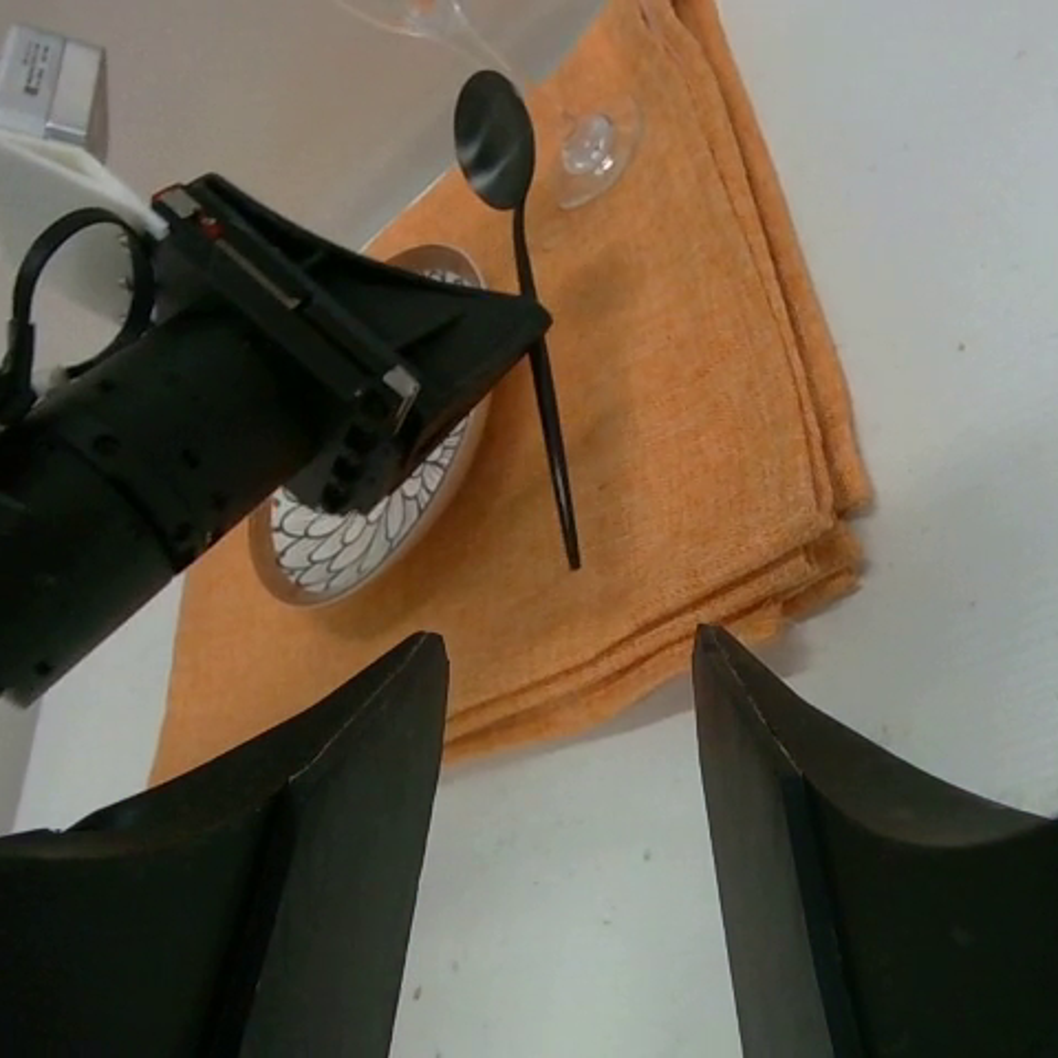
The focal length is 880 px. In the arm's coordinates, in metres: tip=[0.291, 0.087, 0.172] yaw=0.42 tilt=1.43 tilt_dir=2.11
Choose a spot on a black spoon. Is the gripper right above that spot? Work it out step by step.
Black spoon: at (494, 137)
Going straight down, the gripper lands at: (931, 793)
Offset right in the picture ≈ -0.075 m
Offset up in the picture ≈ 0.242 m
Picture right, in the arm's axes = (cos(yaw), sin(yaw)) = (cos(0.42), sin(0.42)) = (0.913, 0.408)
Picture up, in the arm's axes = (-sin(yaw), cos(yaw)) = (-0.408, 0.913)
Move = offset right * picture right + offset up * picture up = -0.075 * (0.913, 0.408) + 0.242 * (-0.408, 0.913) = (-0.167, 0.190) m
Goal = tip + move = (0.291, 0.087) + (-0.167, 0.190) = (0.124, 0.277) m
Length of the move = sqrt((-0.167)^2 + 0.190^2) = 0.253 m
Lined up (within 0.02 m)? 0.253 >= 0.02, so no
